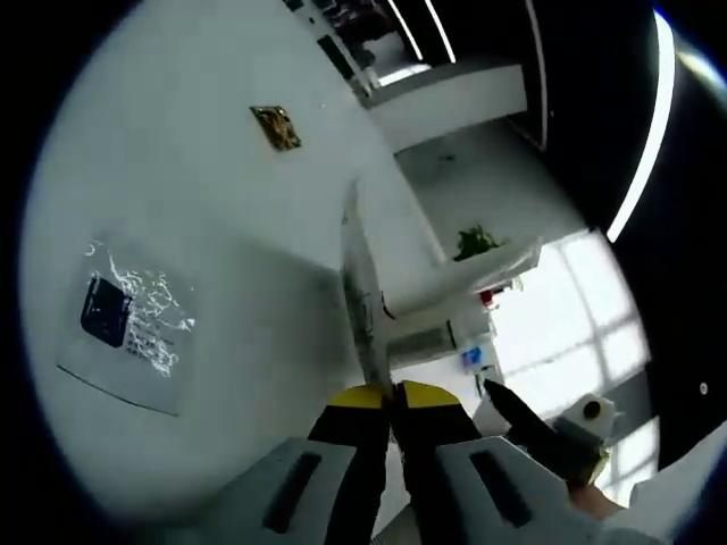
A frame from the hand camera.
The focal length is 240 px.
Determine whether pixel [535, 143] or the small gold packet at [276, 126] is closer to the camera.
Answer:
The small gold packet at [276, 126] is in front.
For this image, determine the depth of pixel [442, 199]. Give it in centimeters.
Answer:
286.4 cm from the camera.
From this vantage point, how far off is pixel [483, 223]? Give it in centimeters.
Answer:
Somewhere near 256.2 cm.
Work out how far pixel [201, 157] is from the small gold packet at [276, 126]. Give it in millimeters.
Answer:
About 117 mm.
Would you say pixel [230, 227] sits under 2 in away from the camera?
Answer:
no
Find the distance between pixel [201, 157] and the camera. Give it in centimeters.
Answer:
It's 10.4 cm away.
